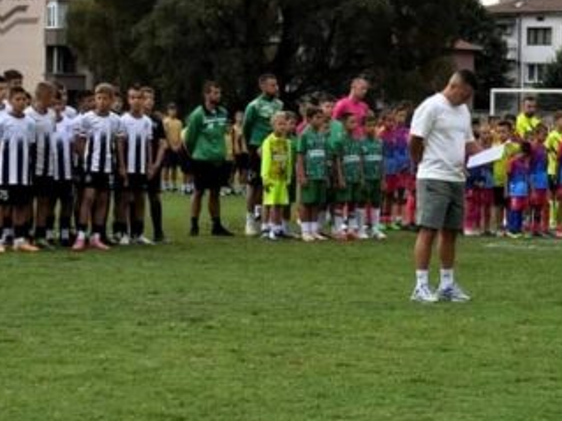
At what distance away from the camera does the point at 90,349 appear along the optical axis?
39.7 ft

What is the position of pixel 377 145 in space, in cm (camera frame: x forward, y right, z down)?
(2420, 143, -96)

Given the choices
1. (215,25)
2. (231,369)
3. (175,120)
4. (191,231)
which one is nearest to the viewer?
(231,369)

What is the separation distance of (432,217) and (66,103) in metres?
7.57

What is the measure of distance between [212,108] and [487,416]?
570 inches

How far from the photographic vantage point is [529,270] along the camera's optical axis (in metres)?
18.9

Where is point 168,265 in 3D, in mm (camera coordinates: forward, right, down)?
(18973, -1292, 626)

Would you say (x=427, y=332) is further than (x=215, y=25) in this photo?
No

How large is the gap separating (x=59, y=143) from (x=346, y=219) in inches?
216

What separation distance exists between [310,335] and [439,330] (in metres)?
1.12

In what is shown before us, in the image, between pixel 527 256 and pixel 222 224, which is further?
pixel 222 224

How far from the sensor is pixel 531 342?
41.7 ft

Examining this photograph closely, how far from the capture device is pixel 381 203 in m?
25.5

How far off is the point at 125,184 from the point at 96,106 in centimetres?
109

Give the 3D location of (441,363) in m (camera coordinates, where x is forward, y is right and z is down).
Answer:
(11.66, 1.14, 1.09)

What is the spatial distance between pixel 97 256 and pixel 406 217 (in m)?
8.26

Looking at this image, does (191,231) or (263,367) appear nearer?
(263,367)

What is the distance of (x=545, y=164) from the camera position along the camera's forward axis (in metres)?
25.4

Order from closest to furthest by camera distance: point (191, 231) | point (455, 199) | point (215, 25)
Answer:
point (455, 199) < point (191, 231) < point (215, 25)

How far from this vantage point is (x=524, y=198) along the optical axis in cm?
2516

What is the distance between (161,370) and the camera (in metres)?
11.2

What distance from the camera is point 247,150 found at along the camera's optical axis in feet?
81.1

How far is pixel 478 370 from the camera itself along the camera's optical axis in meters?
11.4
